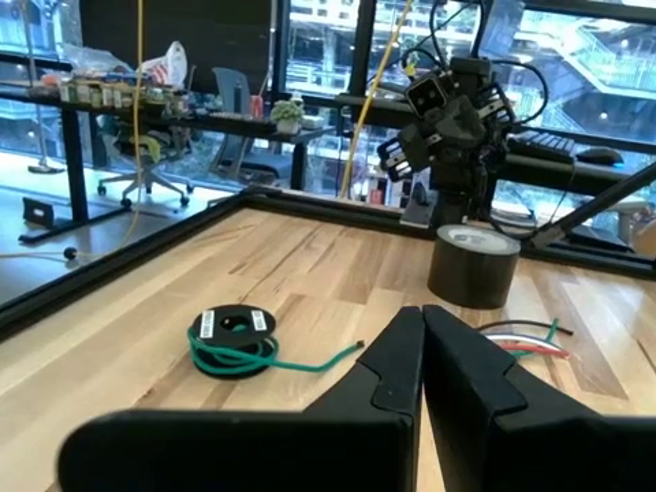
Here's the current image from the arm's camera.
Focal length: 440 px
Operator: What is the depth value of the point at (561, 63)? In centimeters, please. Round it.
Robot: approx. 327 centimeters
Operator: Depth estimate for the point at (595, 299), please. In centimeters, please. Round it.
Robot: approx. 58 centimeters
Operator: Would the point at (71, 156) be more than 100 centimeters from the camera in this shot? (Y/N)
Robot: Y
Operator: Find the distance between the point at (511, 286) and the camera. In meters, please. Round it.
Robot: approx. 0.60 meters
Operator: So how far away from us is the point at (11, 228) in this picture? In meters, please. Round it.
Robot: approx. 2.87 meters
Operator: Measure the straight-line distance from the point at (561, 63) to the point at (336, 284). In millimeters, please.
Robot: approx. 3569 millimeters
